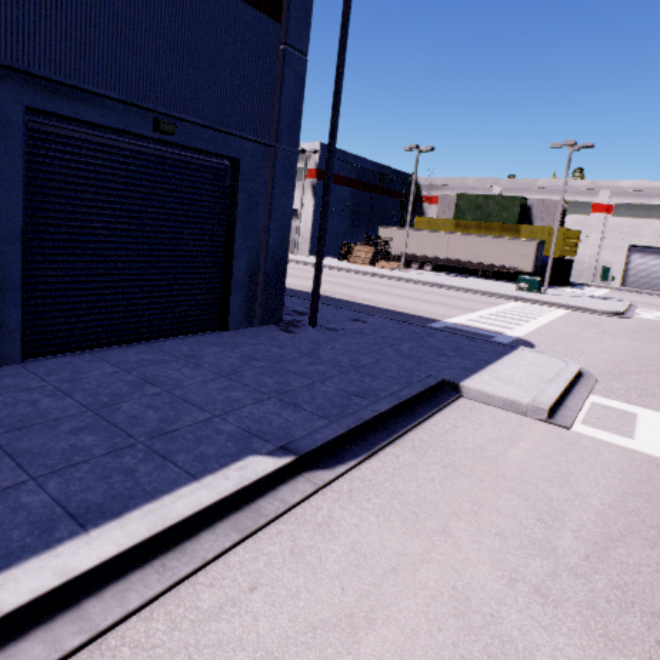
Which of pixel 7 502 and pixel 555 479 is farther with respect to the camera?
pixel 555 479

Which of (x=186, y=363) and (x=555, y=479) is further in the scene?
(x=186, y=363)

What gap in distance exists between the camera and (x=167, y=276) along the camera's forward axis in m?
10.5

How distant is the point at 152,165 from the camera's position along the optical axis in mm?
9471

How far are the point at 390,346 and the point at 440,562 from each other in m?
7.71

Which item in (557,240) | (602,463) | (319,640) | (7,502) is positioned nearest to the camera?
(319,640)

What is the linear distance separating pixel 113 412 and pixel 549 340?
15304mm

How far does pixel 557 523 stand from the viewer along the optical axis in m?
5.80

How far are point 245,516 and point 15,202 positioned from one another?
21.1ft

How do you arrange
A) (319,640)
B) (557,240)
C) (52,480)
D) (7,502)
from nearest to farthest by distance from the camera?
(319,640), (7,502), (52,480), (557,240)

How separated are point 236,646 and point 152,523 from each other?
133 cm

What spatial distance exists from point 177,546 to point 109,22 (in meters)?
8.77

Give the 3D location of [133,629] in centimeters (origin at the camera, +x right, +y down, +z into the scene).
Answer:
(-152, 228, 360)

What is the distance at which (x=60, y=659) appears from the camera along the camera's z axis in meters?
3.24

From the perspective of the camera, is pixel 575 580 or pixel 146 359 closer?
pixel 575 580

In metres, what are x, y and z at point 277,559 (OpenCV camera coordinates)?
(-0.52, 2.18, 4.54)

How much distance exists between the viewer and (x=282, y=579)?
14.1ft

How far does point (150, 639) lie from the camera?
3.54 metres

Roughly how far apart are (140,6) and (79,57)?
5.70 feet

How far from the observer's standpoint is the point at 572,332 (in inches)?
769

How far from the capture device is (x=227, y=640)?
363 centimetres

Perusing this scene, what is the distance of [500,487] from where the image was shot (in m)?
6.44

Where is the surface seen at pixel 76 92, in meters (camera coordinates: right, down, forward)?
(-4.53, -4.25, 7.59)
